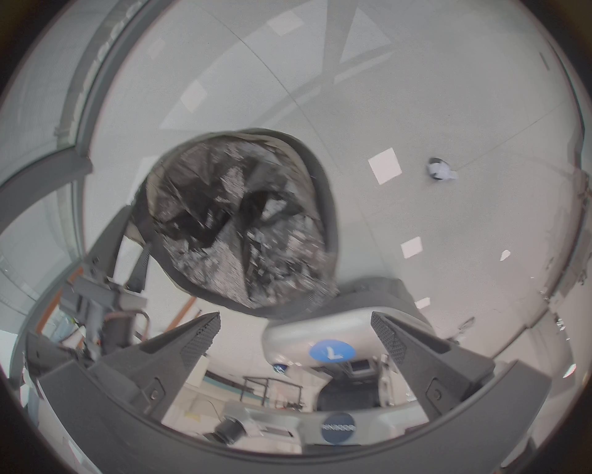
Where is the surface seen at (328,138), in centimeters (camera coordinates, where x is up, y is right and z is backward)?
(21.0, 7.2, -30.3)

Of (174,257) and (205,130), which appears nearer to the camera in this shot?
(174,257)

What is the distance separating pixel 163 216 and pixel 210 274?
0.323 ft

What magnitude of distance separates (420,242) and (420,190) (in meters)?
0.164

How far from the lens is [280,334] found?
29.3 centimetres

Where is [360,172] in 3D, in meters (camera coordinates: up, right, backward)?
(0.146, 0.148, -0.332)

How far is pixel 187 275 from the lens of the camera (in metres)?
0.203

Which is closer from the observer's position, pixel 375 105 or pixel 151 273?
pixel 375 105

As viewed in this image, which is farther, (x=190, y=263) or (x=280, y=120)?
(x=280, y=120)

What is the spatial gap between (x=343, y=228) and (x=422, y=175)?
243 mm

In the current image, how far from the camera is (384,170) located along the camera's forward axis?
31.9 centimetres

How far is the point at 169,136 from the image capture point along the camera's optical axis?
0.317 m

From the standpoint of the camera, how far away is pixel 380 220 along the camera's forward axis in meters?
0.386

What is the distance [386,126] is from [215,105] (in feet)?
1.263

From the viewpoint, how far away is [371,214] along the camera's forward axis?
1.245ft

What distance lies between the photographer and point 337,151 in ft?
1.034

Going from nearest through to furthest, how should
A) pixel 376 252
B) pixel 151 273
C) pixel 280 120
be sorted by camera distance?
1. pixel 280 120
2. pixel 376 252
3. pixel 151 273

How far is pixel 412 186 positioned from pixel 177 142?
0.612 m

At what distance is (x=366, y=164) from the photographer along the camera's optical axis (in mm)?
320

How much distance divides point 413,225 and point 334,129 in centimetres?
32.0

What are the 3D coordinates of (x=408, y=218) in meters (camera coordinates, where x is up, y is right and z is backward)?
(0.052, 0.301, -0.369)

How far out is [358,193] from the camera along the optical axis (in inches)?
14.04

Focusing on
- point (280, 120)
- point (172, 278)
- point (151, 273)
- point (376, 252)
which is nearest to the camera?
point (172, 278)
